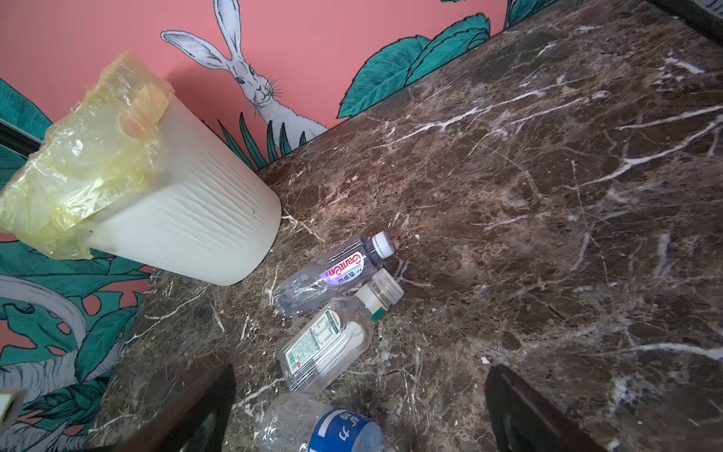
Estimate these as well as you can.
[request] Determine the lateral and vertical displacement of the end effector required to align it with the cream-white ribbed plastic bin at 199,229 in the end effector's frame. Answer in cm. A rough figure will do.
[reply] Move the gripper 24 cm to the left and 8 cm down.
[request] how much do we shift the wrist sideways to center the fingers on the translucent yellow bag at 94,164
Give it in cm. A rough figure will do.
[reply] My estimate is 28 cm to the left.
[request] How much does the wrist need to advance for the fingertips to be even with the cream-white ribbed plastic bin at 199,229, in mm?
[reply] 290 mm along the approach axis.
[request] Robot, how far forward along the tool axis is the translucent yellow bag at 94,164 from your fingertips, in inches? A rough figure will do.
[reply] I'd say 9 in.
